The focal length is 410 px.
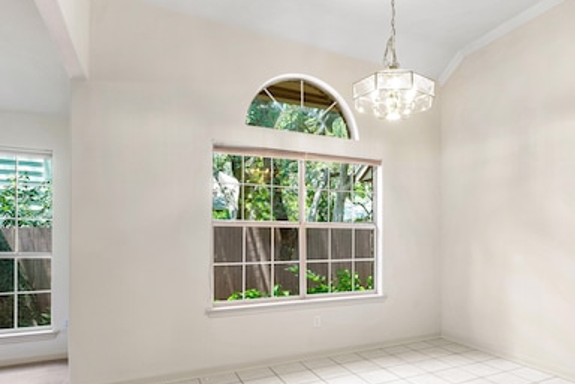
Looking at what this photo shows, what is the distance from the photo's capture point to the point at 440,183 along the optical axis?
184 inches

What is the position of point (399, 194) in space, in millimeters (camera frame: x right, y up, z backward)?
(1287, -30, -4508)

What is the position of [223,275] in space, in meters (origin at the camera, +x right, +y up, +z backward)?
(-0.57, -0.81, -4.00)

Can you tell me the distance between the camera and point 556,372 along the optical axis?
10.1 ft

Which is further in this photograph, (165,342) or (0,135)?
(0,135)

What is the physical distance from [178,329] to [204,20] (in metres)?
2.73

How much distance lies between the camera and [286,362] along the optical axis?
12.8 ft

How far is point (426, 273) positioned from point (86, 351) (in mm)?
3383

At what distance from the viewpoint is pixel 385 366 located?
365 cm

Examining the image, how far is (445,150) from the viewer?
4662mm

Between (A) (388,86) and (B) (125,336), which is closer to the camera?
(A) (388,86)

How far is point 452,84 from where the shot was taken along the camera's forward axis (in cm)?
461

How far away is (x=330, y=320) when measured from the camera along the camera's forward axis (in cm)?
411

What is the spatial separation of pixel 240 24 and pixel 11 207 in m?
3.13

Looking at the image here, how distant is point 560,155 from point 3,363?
570cm

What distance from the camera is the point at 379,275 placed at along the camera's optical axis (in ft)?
14.5

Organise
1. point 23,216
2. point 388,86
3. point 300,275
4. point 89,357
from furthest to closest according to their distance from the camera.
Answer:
1. point 23,216
2. point 300,275
3. point 89,357
4. point 388,86

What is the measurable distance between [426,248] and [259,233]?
6.40ft

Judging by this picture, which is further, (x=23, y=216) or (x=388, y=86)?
(x=23, y=216)

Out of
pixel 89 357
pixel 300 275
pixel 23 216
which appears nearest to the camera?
pixel 89 357

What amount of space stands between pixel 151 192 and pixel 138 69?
1020mm

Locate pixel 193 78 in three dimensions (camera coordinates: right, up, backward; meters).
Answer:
(-0.77, 0.97, -3.91)

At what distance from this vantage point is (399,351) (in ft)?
13.4
